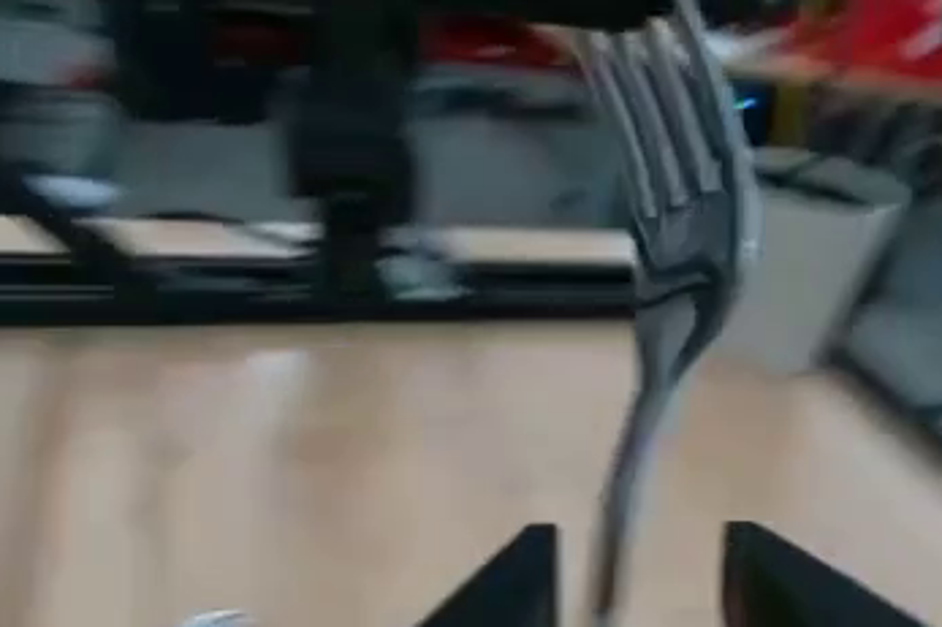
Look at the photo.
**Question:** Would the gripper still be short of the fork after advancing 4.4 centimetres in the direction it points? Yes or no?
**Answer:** no

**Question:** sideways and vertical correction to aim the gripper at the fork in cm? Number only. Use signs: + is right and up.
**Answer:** +0.2, +5.6

